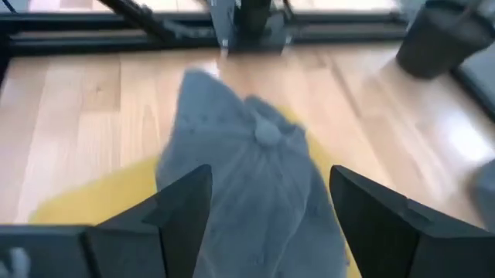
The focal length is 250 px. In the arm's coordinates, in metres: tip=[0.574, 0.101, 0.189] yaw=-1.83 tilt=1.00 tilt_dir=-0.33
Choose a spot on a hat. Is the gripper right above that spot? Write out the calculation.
Hat: at (255, 177)
Going straight down, the gripper lands at: (256, 215)
Offset right in the picture ≈ -0.001 m
Offset up in the picture ≈ 0.020 m
Picture right, in the arm's axes = (cos(yaw), sin(yaw)) = (cos(-1.83), sin(-1.83)) = (-0.256, -0.967)
Picture up, in the arm's axes = (-sin(yaw), cos(yaw)) = (0.967, -0.256)
Move = offset right × picture right + offset up × picture up = -0.001 × (-0.256, -0.967) + 0.020 × (0.967, -0.256) = (0.020, -0.004) m
Target = tip + move = (0.574, 0.101) + (0.020, -0.004) = (0.594, 0.097) m
Length of the move = √(0.020² + (-0.004)²) = 0.02040 m
Lined up (within 0.02 m)? 0.02040 ≥ 0.02, so no
